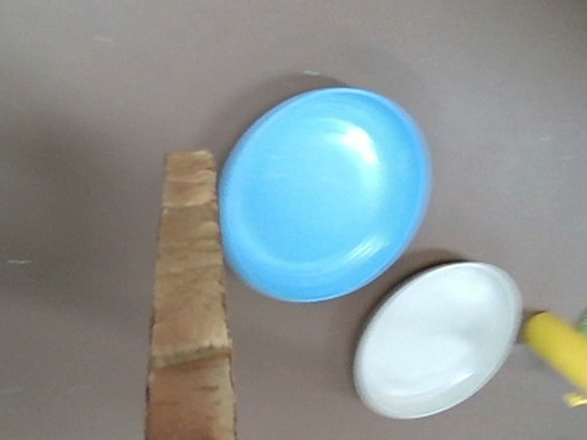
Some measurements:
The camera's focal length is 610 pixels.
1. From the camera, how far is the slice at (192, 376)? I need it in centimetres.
That's 12.0 centimetres.
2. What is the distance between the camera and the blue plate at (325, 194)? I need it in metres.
Approximately 0.558 metres.
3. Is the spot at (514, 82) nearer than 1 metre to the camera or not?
Yes.
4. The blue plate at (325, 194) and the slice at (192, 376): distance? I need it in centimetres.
About 44.4 centimetres.
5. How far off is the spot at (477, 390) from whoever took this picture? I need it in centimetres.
The camera is 77.0 centimetres from the spot at (477, 390).
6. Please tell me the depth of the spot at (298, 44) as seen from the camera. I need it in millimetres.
It's roughly 510 millimetres from the lens.
